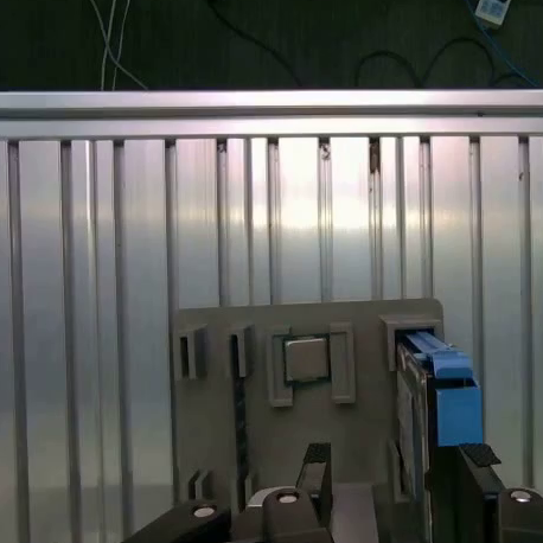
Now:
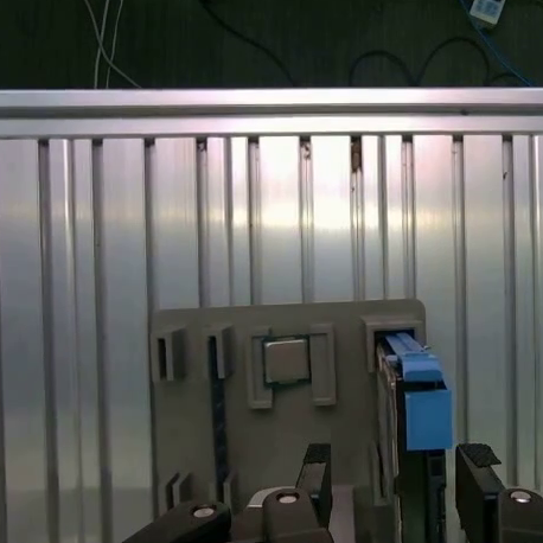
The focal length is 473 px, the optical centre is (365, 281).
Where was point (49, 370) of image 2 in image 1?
[70, 369]
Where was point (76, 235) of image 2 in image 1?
[97, 235]
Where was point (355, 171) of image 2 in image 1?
[373, 172]
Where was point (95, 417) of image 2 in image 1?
[116, 416]
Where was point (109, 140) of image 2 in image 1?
[131, 141]
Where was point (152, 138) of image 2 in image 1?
[173, 139]
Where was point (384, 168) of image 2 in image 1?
[402, 169]
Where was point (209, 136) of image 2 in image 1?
[229, 138]
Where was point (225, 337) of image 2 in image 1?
[246, 336]
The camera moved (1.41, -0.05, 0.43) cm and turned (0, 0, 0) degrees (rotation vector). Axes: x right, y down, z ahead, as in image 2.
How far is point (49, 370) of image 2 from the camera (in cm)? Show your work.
Same point in image 1: (70, 369)
Lens distortion: too large to triangulate
Depth by eye ~ 36.1 cm
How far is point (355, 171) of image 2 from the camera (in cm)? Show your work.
Same point in image 1: (373, 172)
Lens distortion: small
Corrected for the turn = (373, 172) rotated by (0, 0, 0) degrees = (373, 172)
Shift in x = 373 - 355 = 18 px
Pixels from centre = 373 - 365 = 8 px
Depth = (focal length * move right - pixels from centre * move ahead) / shift = (473 * 1.41 - 8 * 0.43) / 18 = (666.93 - 3.44) / 18 = 663.49 / 18 = 36.9 cm
